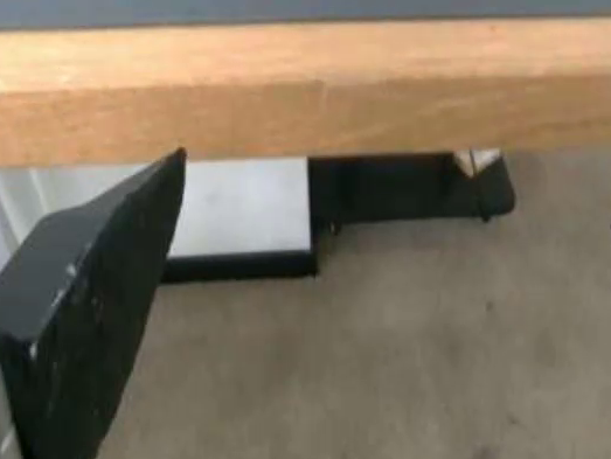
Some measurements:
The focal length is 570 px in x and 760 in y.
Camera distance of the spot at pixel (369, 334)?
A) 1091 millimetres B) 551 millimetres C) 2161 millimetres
A)

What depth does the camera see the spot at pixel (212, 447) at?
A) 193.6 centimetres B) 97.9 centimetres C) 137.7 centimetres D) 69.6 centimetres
B)

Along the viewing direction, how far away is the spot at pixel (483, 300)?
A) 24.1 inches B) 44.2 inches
B)

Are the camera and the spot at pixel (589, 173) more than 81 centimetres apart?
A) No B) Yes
B)

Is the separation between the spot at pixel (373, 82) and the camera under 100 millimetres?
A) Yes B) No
B)

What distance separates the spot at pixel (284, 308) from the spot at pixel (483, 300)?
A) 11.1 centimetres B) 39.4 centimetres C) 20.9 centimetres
B)

